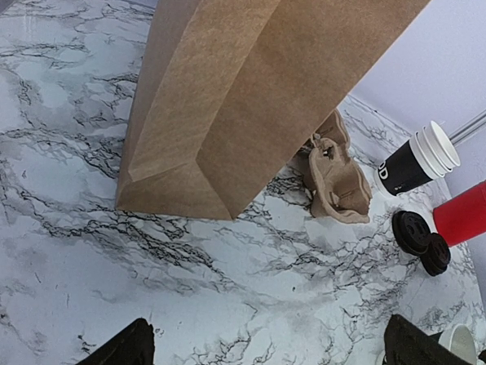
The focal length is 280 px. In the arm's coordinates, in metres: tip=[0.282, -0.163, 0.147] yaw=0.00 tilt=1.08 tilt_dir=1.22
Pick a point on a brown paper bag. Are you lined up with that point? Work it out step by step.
Brown paper bag: at (245, 70)
Where the gripper would land, going straight down: (176, 335)
Gap right in the picture ≈ -0.017 m, ignoring height (the point only appears right of the landing spot because of the viewpoint)
Gap up in the picture ≈ 0.141 m
Picture right, in the arm's axes = (cos(yaw), sin(yaw)) = (cos(0.00), sin(0.00)) = (1.000, 0.000)
Picture up, in the arm's axes = (-sin(yaw), cos(yaw)) = (0.000, 1.000)
Move = gap right × picture right + gap up × picture up = -0.017 × (1.000, 0.000) + 0.141 × (0.000, 1.000) = (-0.017, 0.141) m
Goal = tip + move = (0.282, -0.163) + (-0.017, 0.141) = (0.265, -0.022) m
Length of the move = √((-0.017)² + 0.141²) = 0.142 m
Lined up (within 0.02 m)? 0.142 ≥ 0.02, so no
